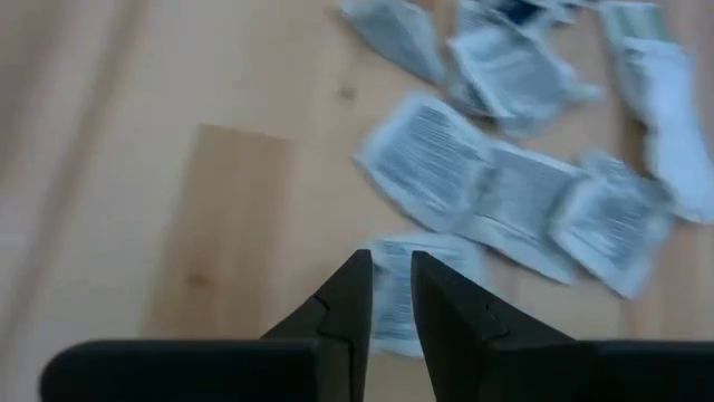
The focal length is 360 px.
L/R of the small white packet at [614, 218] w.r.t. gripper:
Right.
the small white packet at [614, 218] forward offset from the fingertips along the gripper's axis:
3.4cm.
